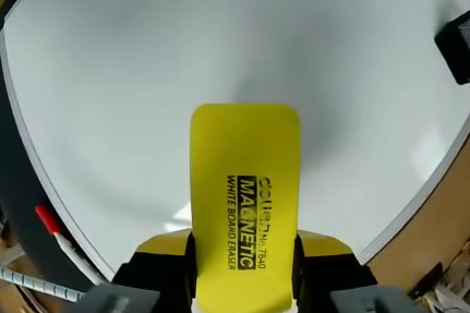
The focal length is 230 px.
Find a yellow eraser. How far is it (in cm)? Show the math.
Location: (244, 144)
Endpoints: (192, 210), (297, 210)
Apparent size = 297 - 192 = 105 px
Real size: about 4.3 cm
Depth = focal length * real size / apparent size = 230 * 4.3 / 105 = 9.4 cm
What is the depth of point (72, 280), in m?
0.184
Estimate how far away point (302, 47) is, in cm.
18.9
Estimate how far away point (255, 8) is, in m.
0.189
